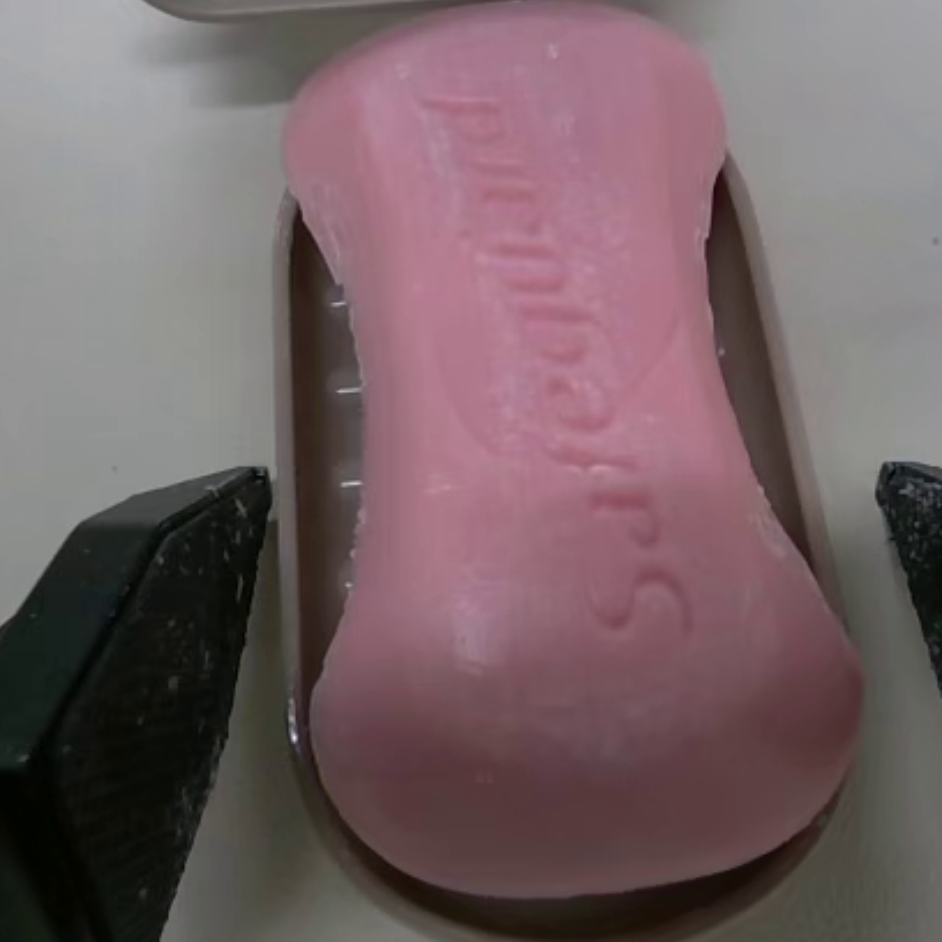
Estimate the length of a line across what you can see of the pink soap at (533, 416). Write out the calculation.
True span ≈ 9.0 cm
Edges: (460, 14), (619, 889)
Span in the image = √((619 - 460)² + (889 - 14)²) = 889 px
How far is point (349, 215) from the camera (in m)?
0.095
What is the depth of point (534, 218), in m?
0.090
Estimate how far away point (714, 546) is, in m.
0.077
